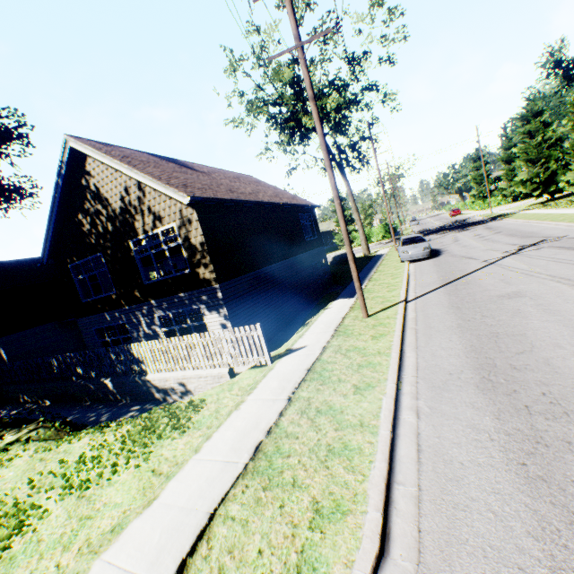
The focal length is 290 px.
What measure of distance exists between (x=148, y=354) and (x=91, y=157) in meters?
9.21

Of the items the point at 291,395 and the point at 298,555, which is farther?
the point at 291,395

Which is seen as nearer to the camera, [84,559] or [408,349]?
[84,559]

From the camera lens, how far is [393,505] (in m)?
3.33

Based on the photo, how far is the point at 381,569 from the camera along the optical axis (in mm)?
2746

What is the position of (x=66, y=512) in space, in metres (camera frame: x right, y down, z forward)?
(-3.60, 3.69, 4.69)

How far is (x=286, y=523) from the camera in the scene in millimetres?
3348

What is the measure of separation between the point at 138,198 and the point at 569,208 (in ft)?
102

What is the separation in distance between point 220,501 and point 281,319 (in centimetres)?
1178

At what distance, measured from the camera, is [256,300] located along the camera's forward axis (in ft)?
45.4

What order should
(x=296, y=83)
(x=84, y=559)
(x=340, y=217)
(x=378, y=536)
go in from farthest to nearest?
(x=296, y=83), (x=340, y=217), (x=84, y=559), (x=378, y=536)

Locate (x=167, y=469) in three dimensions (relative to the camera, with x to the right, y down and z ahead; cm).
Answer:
(-211, 322, 507)

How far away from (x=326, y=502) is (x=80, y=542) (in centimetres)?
357

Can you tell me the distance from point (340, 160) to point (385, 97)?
25.1ft

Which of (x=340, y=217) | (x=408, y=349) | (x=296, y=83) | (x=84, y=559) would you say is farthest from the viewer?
(x=296, y=83)

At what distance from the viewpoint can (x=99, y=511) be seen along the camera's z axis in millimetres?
4512

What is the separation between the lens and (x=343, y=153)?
33.5 metres

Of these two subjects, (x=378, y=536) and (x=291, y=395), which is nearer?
(x=378, y=536)

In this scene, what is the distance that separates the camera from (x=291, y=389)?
646 centimetres

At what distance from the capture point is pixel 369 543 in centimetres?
290

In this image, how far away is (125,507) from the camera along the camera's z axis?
175 inches

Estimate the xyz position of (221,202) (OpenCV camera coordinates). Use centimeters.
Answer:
(-278, -357, 1210)

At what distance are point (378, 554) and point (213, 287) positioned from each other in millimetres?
10026
